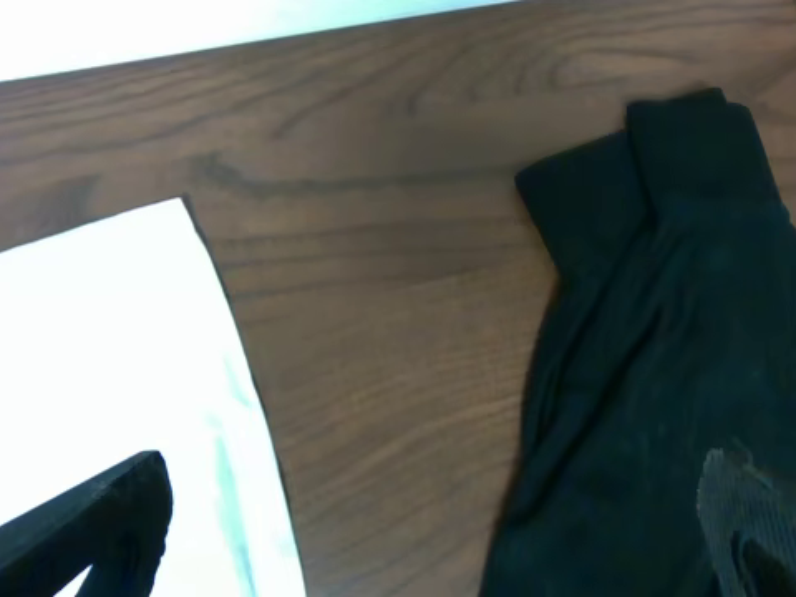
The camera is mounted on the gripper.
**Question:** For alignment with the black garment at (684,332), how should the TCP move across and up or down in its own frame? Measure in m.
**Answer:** Right: 0.135 m, down: 0.065 m.

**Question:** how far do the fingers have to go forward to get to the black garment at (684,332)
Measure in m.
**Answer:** Approximately 0.182 m.

